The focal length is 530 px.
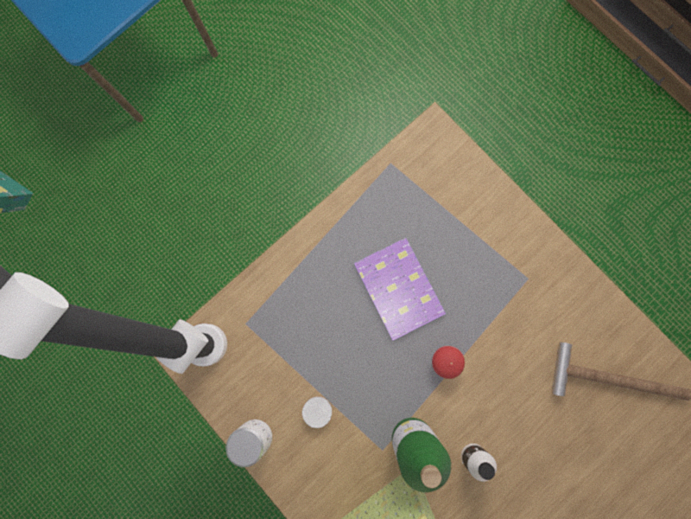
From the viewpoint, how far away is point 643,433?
3.665 feet

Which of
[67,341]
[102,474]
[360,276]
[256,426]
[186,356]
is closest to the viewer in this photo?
[67,341]

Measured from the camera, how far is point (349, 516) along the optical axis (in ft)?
3.559

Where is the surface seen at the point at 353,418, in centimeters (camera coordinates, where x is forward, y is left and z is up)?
(113.8, -1.8, -34.0)

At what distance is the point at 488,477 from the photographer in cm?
99.6

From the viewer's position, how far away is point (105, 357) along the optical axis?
1.899 meters

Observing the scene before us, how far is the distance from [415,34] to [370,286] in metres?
1.289

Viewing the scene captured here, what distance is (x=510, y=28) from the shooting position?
2.030 metres

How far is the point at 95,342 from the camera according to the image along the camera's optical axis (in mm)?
723

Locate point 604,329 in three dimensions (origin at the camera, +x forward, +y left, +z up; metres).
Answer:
(1.150, -0.561, -0.151)

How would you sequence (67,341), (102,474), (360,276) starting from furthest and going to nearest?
(102,474)
(360,276)
(67,341)

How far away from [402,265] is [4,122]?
1.761 m

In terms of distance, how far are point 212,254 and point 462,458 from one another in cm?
119.1

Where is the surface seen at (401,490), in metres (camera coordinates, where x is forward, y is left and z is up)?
(1.019, -0.107, -0.444)

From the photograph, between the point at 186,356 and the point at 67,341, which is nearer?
the point at 67,341

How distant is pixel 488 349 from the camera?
1151mm

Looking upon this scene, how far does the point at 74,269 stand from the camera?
1947 millimetres

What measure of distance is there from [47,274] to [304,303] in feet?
4.161

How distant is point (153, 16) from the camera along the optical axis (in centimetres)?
208.1

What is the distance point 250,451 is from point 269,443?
0.240 feet

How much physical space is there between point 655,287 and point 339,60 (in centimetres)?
142.4
